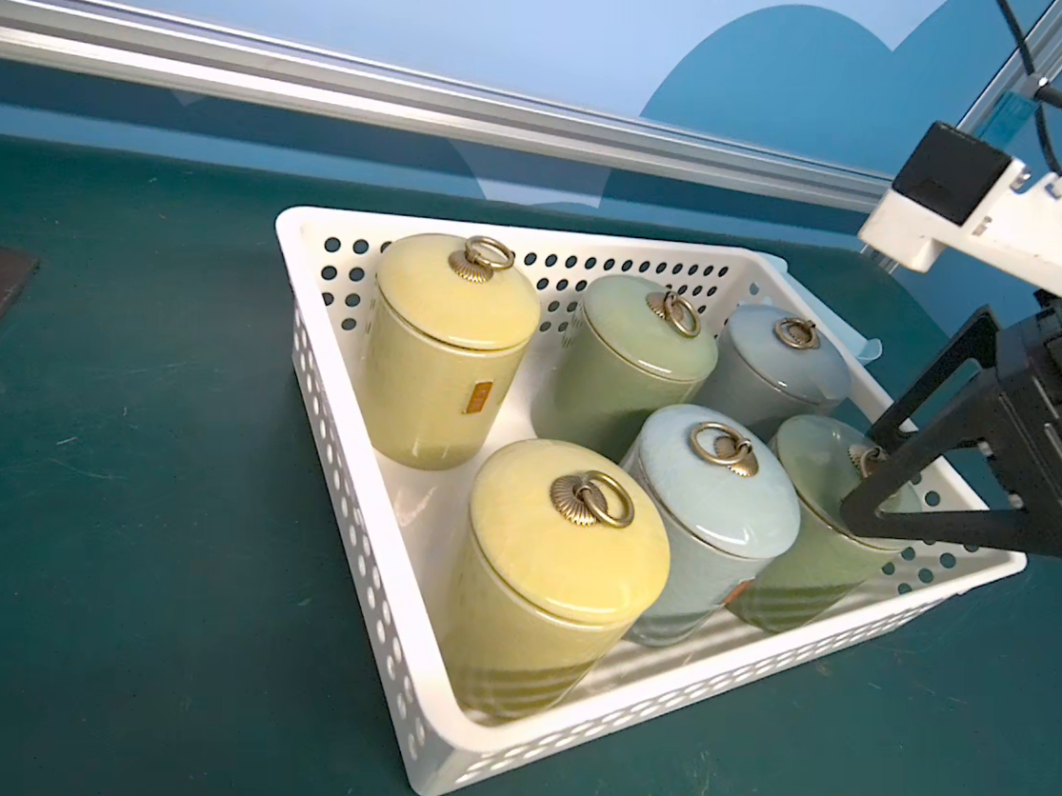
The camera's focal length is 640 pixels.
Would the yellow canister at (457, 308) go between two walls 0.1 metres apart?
Yes.
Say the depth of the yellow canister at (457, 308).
0.280 metres.
